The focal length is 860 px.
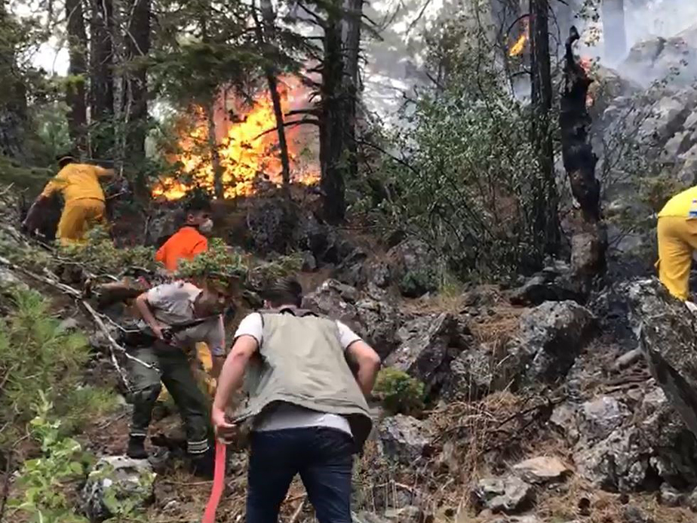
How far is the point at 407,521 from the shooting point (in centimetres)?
554

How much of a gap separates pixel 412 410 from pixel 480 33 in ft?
21.8

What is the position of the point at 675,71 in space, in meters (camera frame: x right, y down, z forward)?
(4.93, -2.87, 12.97)

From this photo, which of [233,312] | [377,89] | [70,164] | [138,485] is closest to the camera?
[138,485]

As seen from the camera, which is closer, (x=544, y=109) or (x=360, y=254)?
(x=544, y=109)

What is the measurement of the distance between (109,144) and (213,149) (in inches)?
74.6

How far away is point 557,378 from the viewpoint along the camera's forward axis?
24.3 feet

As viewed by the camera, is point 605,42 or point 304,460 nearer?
point 304,460

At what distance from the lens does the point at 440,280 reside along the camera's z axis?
10.0 m

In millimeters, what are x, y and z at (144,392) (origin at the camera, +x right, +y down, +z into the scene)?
(-1537, 989, 6524)

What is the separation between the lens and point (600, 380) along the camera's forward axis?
7080mm

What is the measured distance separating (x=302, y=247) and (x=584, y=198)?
4291 millimetres

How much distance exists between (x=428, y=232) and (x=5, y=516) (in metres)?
6.36

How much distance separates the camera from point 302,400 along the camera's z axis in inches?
154

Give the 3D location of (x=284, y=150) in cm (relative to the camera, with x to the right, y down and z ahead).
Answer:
(-108, -185, 1445)

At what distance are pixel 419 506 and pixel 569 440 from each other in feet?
4.58

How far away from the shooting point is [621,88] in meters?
22.3

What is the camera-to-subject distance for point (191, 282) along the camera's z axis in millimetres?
6208

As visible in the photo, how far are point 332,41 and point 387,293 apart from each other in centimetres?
500

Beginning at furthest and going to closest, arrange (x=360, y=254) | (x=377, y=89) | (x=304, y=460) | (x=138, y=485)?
(x=377, y=89)
(x=360, y=254)
(x=138, y=485)
(x=304, y=460)

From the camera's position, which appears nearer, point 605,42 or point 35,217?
point 35,217

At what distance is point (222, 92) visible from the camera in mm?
13498

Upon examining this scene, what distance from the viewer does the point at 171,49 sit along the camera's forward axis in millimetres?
11768
